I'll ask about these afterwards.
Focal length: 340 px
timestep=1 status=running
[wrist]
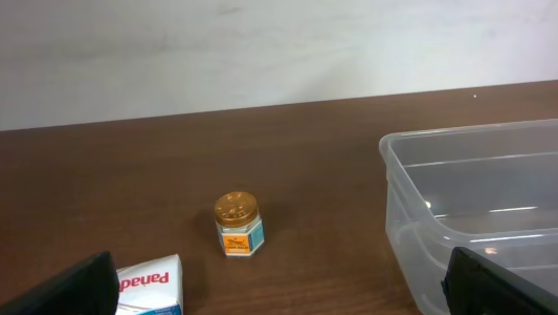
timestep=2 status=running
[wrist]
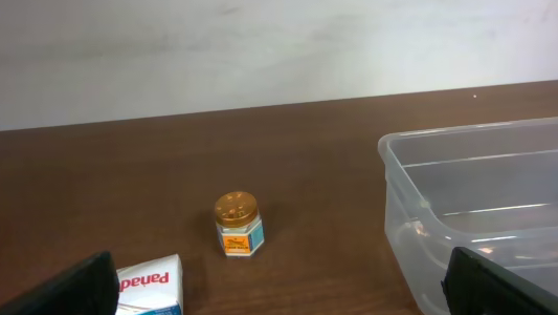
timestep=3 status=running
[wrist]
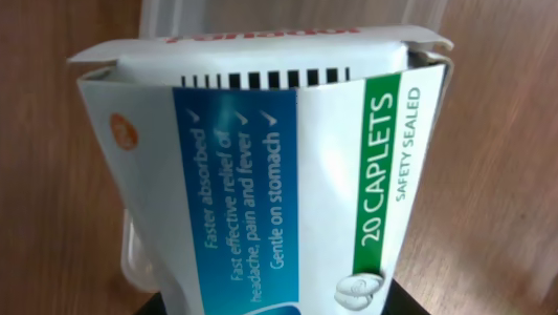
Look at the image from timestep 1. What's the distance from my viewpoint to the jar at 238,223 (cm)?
29.5cm

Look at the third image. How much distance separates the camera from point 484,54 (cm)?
25.8cm

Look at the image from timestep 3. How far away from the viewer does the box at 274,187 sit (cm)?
5.0cm

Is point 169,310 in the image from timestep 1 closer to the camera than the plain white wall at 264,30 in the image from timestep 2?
yes

